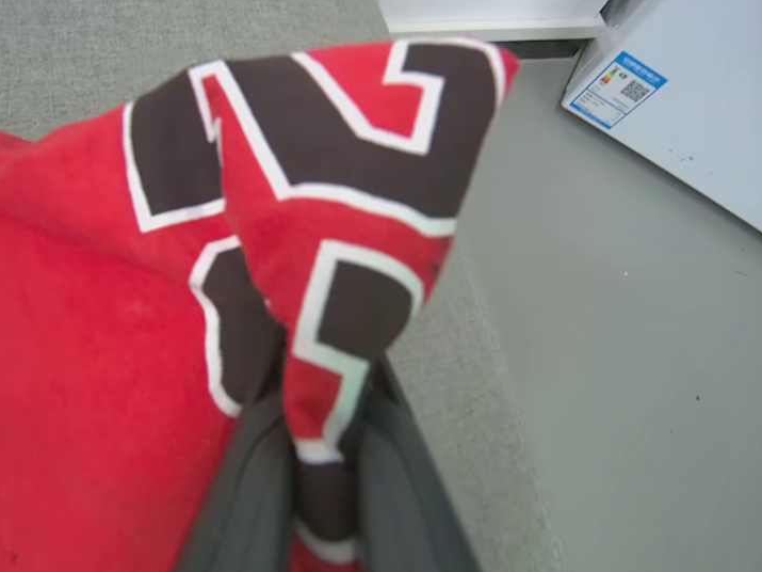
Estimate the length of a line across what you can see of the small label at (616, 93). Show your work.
True span ≈ 10.2 cm
Edge pixels: (590, 120), (645, 65)
Span in the image = √((645 − 590)² + (120 − 65)²) = 78 px
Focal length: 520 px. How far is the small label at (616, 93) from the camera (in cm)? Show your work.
Depth = focal length × true span ÷ span in the image = 520 × 10.2 ÷ 78 = 68.0 cm
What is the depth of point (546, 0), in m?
0.69
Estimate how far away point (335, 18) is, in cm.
28.9
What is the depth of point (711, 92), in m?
0.65
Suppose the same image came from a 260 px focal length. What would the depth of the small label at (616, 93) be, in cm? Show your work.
Depth = focal length × true span ÷ span in the image = 260 × 10.2 ÷ 78 = 34.0 cm
